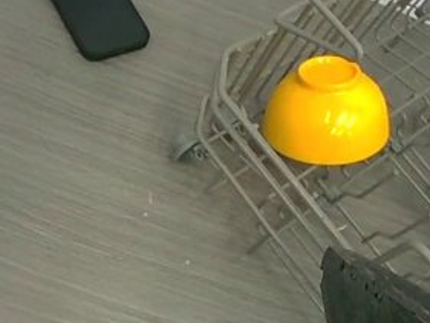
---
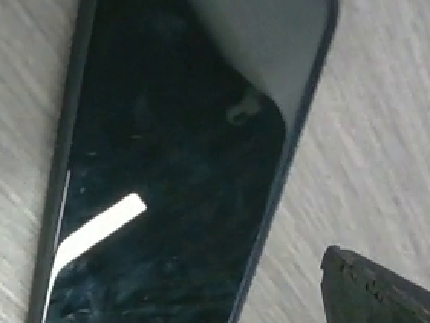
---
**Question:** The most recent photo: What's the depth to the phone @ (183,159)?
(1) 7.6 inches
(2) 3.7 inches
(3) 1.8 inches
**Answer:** 1

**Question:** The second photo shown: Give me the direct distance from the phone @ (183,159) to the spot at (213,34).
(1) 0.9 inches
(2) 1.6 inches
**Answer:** 2

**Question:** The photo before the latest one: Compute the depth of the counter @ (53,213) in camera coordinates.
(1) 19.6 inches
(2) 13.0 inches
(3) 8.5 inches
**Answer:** 1

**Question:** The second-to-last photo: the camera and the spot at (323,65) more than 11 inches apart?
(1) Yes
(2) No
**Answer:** 1

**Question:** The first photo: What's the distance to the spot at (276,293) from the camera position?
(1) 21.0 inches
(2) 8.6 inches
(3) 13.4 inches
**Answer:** 1

